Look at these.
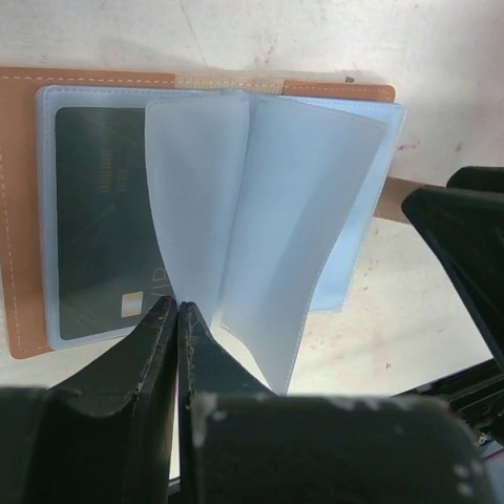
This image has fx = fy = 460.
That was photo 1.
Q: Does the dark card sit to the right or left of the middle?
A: left
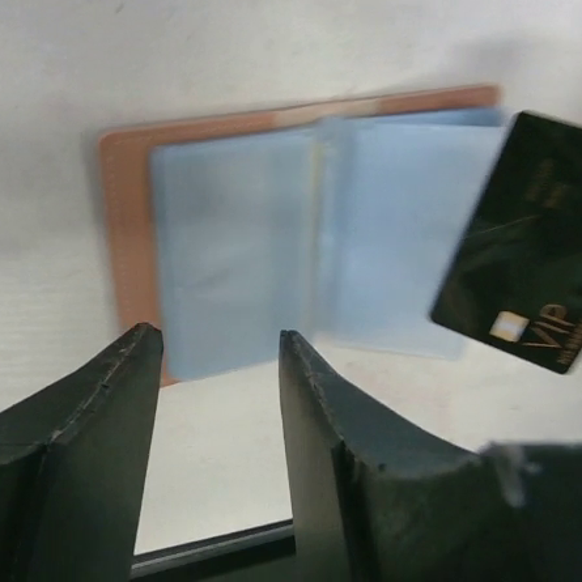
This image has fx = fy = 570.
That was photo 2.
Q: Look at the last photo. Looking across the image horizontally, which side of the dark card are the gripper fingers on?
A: left
